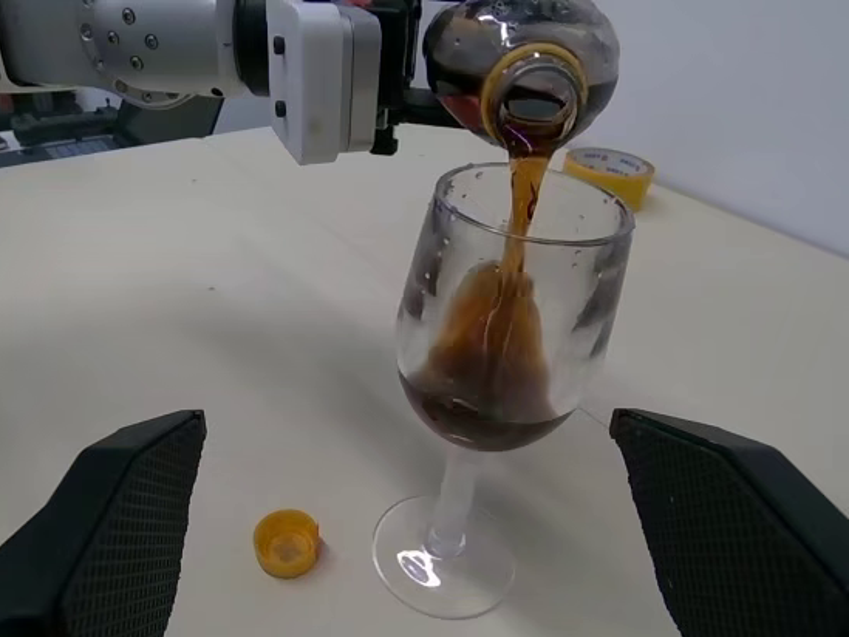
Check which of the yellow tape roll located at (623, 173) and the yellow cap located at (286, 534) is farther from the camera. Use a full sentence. In terms of distance to the camera, between the yellow tape roll located at (623, 173) and the yellow cap located at (286, 534) the larger belongs to the yellow tape roll.
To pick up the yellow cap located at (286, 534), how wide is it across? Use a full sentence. To grasp the yellow cap located at (286, 534), the gripper must open about 3.0 cm.
